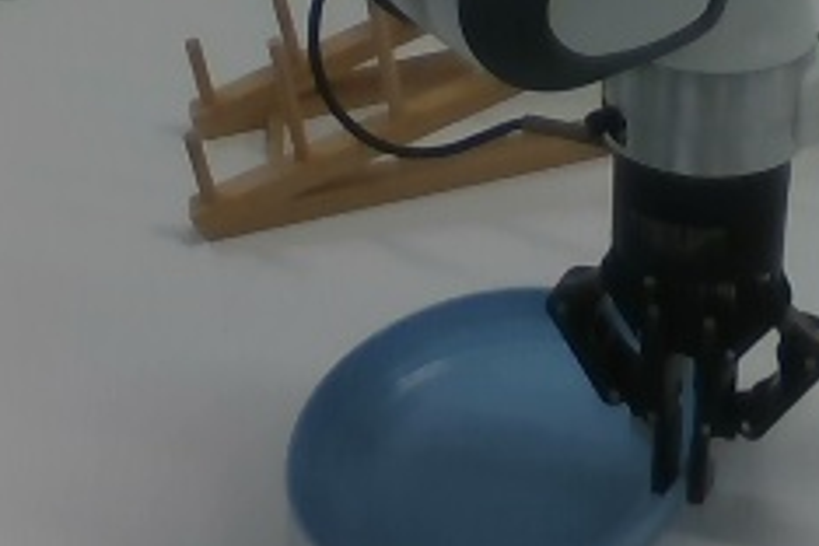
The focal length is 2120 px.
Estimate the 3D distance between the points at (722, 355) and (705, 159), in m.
0.109
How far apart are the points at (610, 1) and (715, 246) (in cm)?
15.0
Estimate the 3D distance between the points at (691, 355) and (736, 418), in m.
0.035
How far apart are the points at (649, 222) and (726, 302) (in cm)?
5.9
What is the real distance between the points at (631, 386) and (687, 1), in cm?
23.3
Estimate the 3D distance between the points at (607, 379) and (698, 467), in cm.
5.6
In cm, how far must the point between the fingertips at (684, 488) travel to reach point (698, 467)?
2.6
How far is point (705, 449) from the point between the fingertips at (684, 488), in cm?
3.2
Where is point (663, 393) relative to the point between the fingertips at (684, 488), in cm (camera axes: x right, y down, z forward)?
-1.1, -4.8, -3.1
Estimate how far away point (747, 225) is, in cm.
86.7
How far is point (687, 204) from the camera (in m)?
0.858
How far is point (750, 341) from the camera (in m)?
0.903
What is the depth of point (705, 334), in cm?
89.9
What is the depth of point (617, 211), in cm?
88.6
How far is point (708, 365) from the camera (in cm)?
90.8
